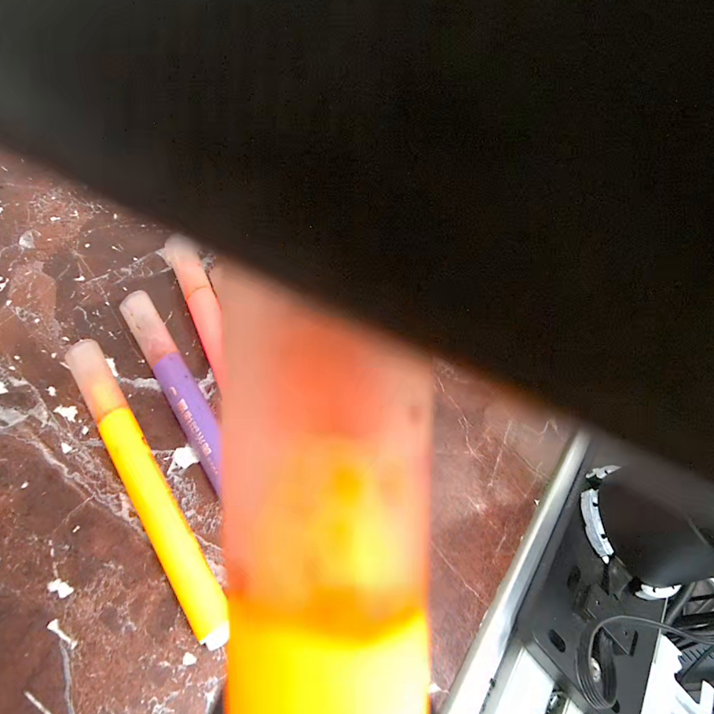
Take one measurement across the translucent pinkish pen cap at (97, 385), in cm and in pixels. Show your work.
Physical size ~ 3.4 cm
Edges: (76, 343), (111, 412)
Size in pixels = sqrt((111 - 76)**2 + (412 - 343)**2) = 77 px
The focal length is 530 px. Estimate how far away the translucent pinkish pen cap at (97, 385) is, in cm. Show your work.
Depth = focal length * physical size / size in pixels = 530 * 3.4 / 77 = 23.4 cm
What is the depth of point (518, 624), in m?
0.267
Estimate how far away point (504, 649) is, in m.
0.260
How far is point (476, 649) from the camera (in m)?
0.254
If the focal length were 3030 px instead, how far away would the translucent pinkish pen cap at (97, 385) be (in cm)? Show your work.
Depth = focal length * physical size / size in pixels = 3030 * 3.4 / 77 = 133.8 cm
